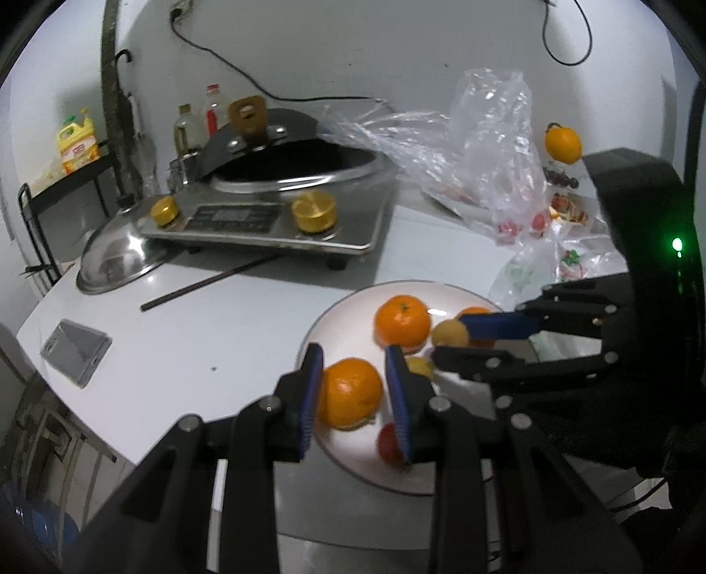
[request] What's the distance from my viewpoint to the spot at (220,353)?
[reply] 21.7 centimetres.
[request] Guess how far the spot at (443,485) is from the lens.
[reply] 4.7 centimetres.
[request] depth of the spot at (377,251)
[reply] 34.2 centimetres.
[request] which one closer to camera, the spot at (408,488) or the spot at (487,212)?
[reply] The spot at (408,488).
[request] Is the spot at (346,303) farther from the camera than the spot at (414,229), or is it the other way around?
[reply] The spot at (414,229).
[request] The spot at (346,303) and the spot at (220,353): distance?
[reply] 12.2 centimetres.
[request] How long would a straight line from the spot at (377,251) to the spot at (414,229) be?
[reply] 8.8 centimetres.
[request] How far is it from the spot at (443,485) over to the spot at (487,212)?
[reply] 39.7 centimetres.
